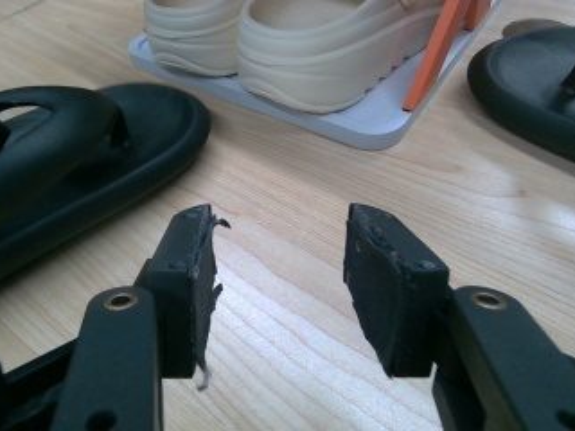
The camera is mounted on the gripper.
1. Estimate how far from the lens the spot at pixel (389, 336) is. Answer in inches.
I'd estimate 3.2 inches.
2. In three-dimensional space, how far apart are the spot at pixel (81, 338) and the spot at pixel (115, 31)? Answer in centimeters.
About 38.8 centimeters.
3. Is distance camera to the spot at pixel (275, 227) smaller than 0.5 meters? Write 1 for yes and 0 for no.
1
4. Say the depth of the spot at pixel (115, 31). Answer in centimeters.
Somewhere near 36.3 centimeters.
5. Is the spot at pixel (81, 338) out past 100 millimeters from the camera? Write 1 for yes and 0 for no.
0
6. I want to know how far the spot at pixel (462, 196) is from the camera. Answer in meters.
That's 0.218 meters.
